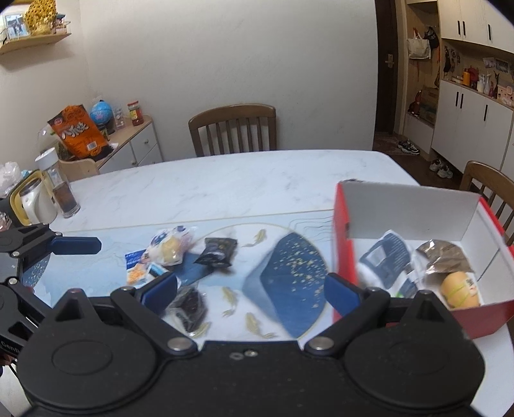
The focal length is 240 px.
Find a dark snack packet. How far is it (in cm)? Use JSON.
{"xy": [218, 252], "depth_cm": 35.2}
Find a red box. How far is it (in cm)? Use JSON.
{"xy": [421, 215], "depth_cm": 32.5}
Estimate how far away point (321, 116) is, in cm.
120.2
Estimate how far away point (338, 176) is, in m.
0.550
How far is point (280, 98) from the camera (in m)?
1.146
